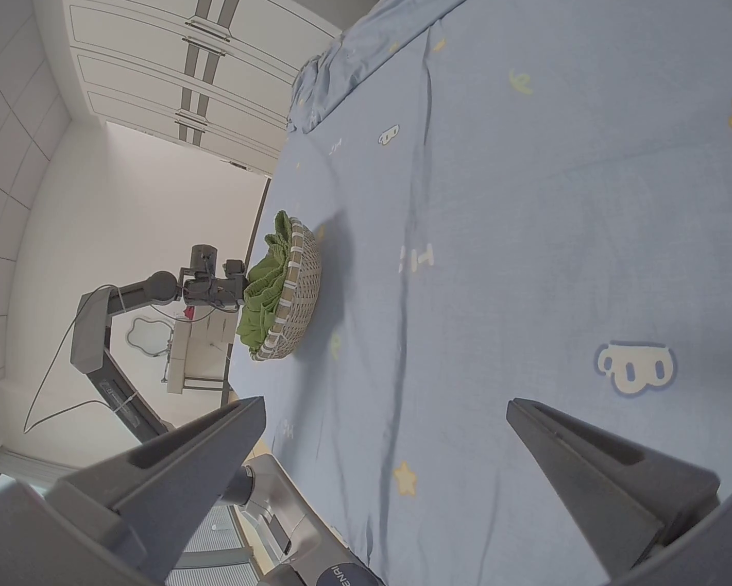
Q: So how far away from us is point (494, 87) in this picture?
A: About 23.8 cm
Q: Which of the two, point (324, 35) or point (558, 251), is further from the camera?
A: Point (324, 35)
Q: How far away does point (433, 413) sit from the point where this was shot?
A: About 23.9 cm
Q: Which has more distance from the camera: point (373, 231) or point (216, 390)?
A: Point (216, 390)
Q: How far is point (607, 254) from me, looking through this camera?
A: About 14.2 cm
